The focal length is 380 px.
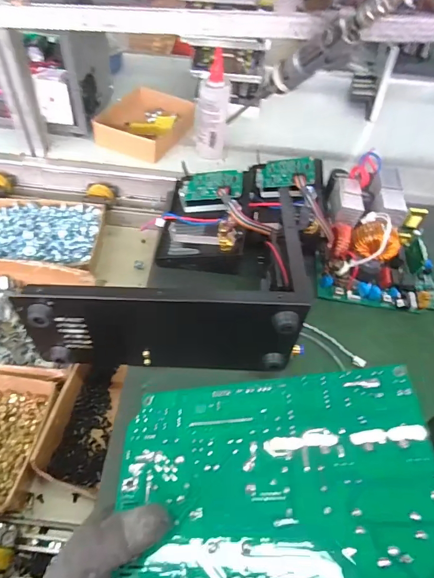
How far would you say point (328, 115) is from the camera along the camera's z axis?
908mm

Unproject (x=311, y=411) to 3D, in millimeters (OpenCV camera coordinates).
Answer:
(72, 95, 295)

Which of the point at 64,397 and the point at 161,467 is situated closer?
the point at 161,467

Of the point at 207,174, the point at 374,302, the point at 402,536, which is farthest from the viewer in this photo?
the point at 207,174

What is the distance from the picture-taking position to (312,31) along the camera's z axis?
0.499m

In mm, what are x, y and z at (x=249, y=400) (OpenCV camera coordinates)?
(26, 92, 314)

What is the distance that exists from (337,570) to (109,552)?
0.145 m

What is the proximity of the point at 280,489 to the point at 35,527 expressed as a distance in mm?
306

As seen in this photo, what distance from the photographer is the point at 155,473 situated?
29.4cm

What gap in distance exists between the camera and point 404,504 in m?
0.240

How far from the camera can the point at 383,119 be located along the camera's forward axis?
969mm

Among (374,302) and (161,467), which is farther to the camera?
(374,302)

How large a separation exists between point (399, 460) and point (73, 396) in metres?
0.378

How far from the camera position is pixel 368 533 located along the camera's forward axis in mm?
236

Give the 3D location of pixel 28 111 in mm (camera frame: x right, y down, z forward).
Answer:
(-317, -298, 642)

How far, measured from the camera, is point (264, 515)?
256 millimetres

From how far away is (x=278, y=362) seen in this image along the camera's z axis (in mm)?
432

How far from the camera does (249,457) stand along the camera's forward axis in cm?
28.3

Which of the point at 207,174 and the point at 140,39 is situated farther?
the point at 140,39

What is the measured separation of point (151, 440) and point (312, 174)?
1.668ft

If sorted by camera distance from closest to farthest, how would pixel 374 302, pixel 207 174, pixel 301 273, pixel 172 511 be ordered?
pixel 172 511 → pixel 301 273 → pixel 374 302 → pixel 207 174

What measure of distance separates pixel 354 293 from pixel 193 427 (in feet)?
1.086

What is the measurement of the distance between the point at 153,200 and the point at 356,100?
543 millimetres
